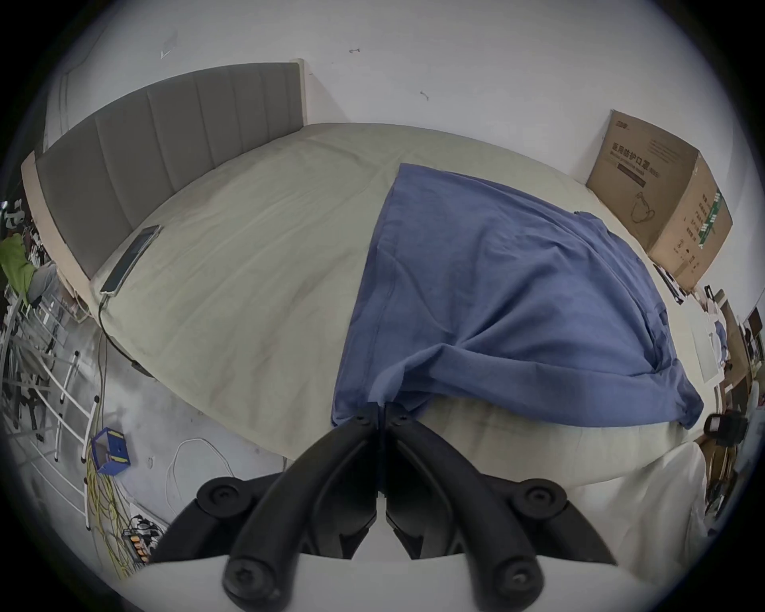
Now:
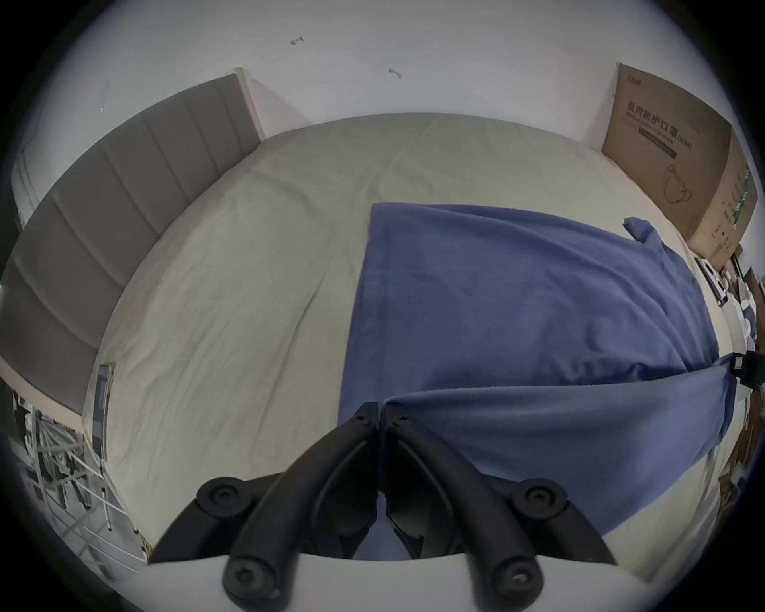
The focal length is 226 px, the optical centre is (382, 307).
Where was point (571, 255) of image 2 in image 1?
[515, 200]
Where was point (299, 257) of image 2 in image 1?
[353, 176]
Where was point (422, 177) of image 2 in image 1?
[431, 161]
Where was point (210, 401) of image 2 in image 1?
[282, 221]
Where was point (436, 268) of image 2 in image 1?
[433, 189]
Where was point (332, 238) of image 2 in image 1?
[374, 173]
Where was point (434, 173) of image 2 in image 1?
[439, 161]
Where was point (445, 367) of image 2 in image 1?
[435, 214]
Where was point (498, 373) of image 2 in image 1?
[463, 221]
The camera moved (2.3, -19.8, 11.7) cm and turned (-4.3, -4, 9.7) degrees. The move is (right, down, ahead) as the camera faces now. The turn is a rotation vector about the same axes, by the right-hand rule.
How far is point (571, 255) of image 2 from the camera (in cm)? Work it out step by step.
In image 1: (515, 200)
Lens distortion: too large to triangulate
Depth by eye ≈ 18.1 cm
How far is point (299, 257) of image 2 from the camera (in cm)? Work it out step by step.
In image 1: (353, 176)
Lens distortion: too large to triangulate
Depth by eye ≈ 23.5 cm
